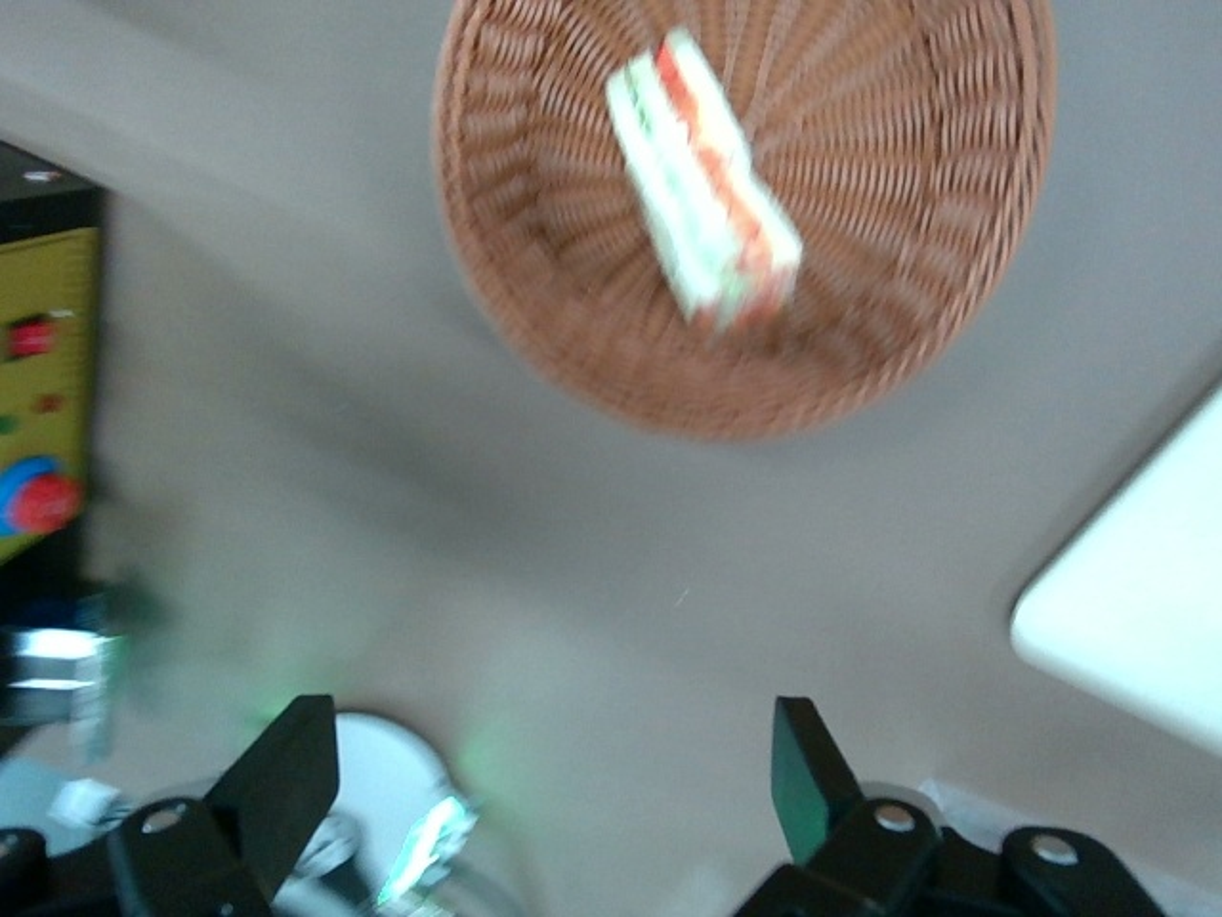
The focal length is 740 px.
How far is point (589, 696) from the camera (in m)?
0.601
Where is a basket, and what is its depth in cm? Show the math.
Position in the image: (900, 287)
Edge pixels: (447, 218), (1026, 218)
Size in the image = 1026 - 447 = 579 px
Actual size ≈ 28.9 cm
Depth = focal length * actual size / size in the image = 740 * 28.9 / 579 = 36.9 cm
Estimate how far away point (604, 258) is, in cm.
42.9
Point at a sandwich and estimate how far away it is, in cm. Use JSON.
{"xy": [701, 184], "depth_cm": 31.8}
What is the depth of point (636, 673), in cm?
58.2
